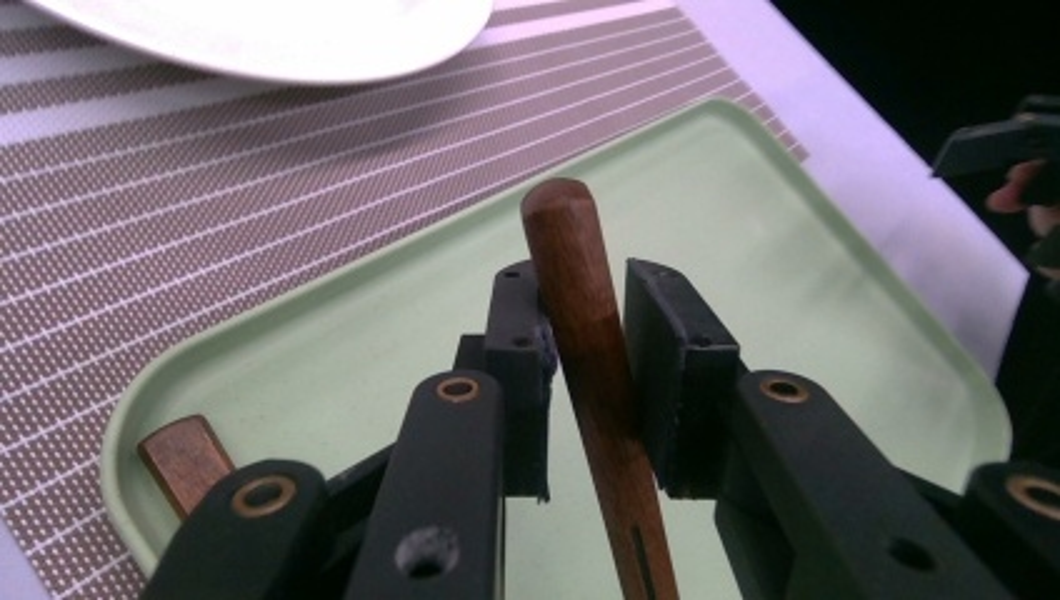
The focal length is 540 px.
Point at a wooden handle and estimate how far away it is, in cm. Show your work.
Location: (578, 301)
Opposite edges: (570, 399), (631, 385)
Span in the image = sqrt((631 - 570)**2 + (399 - 385)**2) = 63 px
Actual span ~ 1.0 cm
Distance = focal length * actual span / span in the image = 540 * 1.0 / 63 = 8.6 cm
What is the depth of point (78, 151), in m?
0.175
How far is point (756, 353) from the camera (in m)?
0.269
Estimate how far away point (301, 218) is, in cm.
19.8
